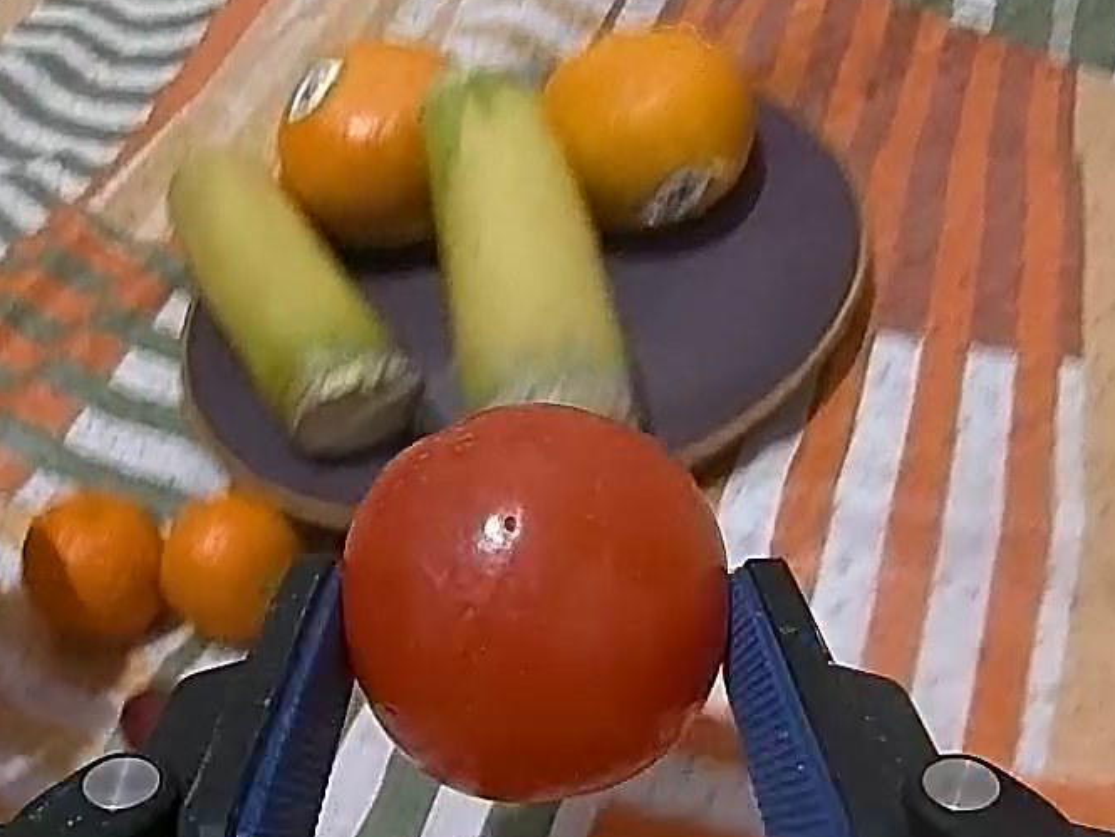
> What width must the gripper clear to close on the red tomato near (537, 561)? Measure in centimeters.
Roughly 4.1 cm.
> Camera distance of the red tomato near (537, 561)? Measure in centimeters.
Somewhere near 10.0 cm.
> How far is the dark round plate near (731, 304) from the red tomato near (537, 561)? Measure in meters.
Somewhere around 0.174 m.
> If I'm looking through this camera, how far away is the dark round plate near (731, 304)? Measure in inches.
Roughly 10.4 in from the viewpoint.
